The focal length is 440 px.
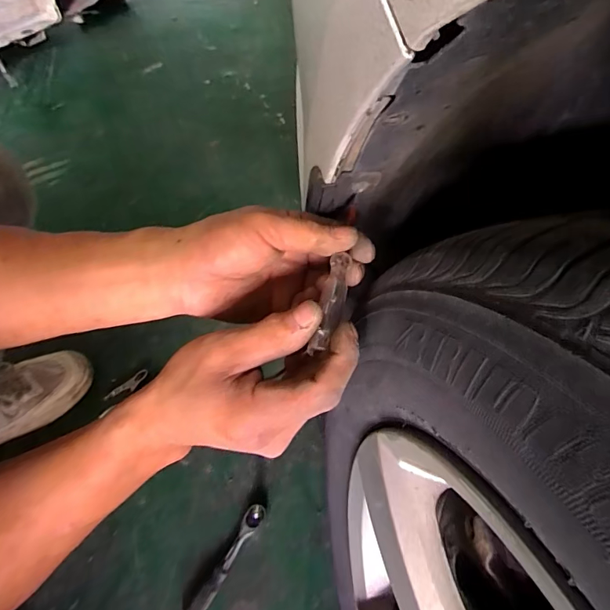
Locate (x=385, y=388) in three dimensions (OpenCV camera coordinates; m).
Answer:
(0.047, 0.048, 0.255)

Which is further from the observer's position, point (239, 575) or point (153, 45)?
point (153, 45)

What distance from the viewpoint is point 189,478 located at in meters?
0.613

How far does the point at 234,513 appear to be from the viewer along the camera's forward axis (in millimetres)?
588

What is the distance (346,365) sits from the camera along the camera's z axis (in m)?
0.240

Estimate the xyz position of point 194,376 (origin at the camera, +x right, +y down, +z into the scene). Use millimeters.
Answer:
(-62, 40, 251)

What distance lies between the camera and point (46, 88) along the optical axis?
121.8cm

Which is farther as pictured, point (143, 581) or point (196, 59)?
point (196, 59)

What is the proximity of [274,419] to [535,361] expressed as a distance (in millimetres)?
141

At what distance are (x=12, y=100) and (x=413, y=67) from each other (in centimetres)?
135.8

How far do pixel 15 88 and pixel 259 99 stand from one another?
649 millimetres

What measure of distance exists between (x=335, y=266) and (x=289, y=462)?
43.0 centimetres

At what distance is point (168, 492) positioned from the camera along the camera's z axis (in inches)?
23.80

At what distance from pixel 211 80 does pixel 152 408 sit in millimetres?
1276

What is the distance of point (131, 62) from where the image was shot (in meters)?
1.345

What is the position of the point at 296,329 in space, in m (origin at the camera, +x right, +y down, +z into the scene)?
(-0.005, 0.014, 0.255)

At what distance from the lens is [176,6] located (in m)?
1.597

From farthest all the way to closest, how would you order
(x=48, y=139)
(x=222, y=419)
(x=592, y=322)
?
(x=48, y=139) > (x=222, y=419) > (x=592, y=322)

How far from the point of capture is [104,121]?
1.150m

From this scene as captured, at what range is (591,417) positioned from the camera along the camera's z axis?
0.111 meters

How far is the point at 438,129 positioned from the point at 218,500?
0.533m

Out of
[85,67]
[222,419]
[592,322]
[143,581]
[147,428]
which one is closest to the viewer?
[592,322]

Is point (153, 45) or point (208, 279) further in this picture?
point (153, 45)
